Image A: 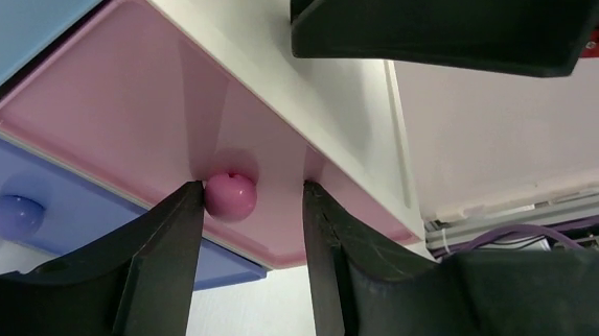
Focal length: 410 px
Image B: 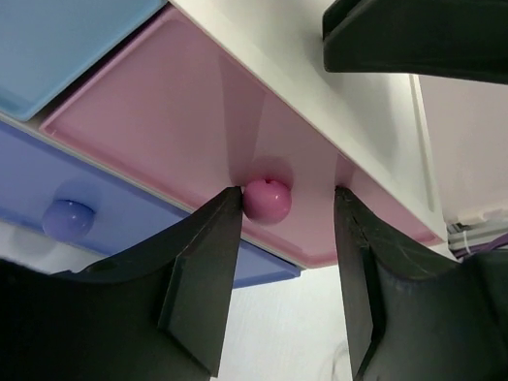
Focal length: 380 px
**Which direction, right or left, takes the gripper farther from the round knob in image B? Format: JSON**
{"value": "right"}

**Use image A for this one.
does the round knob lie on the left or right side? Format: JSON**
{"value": "left"}

